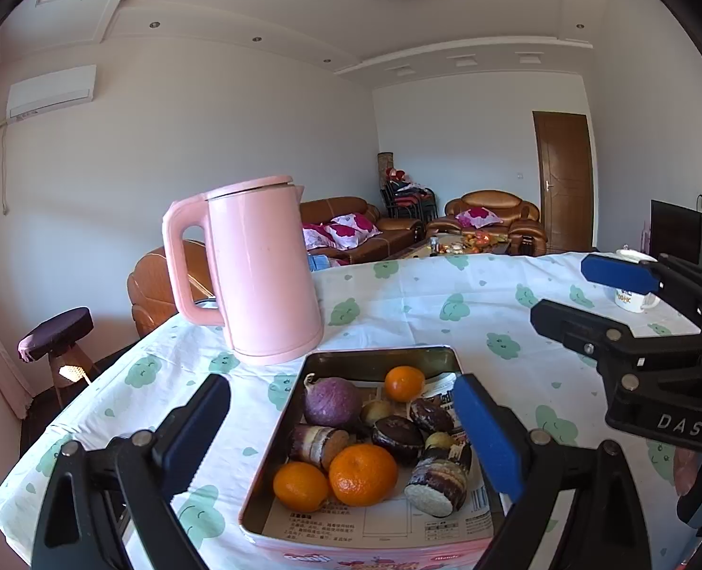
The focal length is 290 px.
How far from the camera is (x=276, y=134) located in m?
2.84

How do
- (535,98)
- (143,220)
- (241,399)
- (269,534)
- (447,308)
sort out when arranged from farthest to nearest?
(535,98) > (143,220) > (447,308) > (241,399) > (269,534)

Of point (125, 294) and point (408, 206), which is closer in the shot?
point (125, 294)

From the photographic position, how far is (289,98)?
2.89 meters

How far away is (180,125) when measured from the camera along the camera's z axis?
1.94 metres

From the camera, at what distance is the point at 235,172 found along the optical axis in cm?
250.5

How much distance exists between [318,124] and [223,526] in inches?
154.78

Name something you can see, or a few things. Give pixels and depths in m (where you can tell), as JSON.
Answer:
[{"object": "counter", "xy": [443, 323], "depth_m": 0.408}, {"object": "upright pale pink electric kettle", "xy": [263, 275], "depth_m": 0.334}, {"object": "round purple passion fruit", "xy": [332, 401], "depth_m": 0.213}, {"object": "pink rectangular metal tin", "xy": [356, 557]}]

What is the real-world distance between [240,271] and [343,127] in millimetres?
4109

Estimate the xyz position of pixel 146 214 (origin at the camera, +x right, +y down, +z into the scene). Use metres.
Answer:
(-1.622, -0.584, 1.852)

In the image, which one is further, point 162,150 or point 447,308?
point 162,150

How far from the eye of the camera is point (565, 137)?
114.41 inches

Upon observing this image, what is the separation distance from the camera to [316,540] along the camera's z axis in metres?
0.13

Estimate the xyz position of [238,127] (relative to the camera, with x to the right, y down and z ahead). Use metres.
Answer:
(-1.103, -1.594, 2.442)

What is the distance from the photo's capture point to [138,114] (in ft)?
5.23

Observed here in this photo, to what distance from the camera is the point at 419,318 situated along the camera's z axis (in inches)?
16.95

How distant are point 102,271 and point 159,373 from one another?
6.772ft

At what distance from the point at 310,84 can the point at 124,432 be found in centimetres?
405.0
